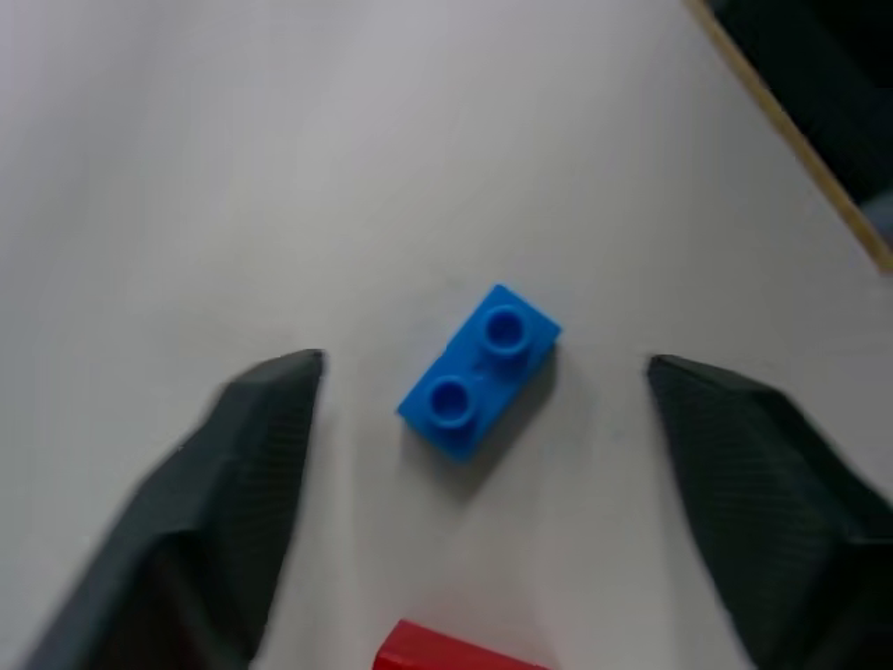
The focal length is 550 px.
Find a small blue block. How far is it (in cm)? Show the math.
Location: (456, 401)
Edges: (428, 440), (531, 306)
Span in the image = sqrt((531 - 428)^2 + (440 - 306)^2) = 169 px
True span: about 3.2 cm
Distance from the camera = focal length * true span / span in the image = 550 * 3.2 / 169 = 10.4 cm
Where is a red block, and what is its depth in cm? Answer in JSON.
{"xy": [413, 648], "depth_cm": 9.8}
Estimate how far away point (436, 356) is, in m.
0.11
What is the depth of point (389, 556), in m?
0.10
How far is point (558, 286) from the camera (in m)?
0.11
